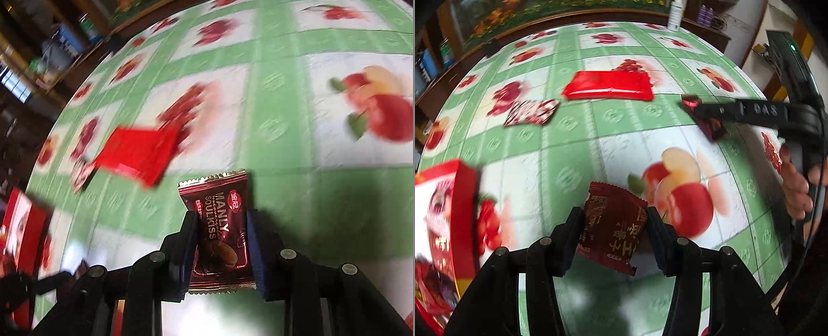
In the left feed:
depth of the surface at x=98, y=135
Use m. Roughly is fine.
~0.28 m
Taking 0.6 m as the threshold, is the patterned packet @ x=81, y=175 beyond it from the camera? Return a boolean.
false
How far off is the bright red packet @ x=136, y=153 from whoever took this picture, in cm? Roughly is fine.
~19 cm
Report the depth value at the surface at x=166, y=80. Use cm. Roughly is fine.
~27 cm
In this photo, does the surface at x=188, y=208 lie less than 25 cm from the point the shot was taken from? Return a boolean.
true
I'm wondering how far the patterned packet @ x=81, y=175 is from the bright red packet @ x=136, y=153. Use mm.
~111 mm
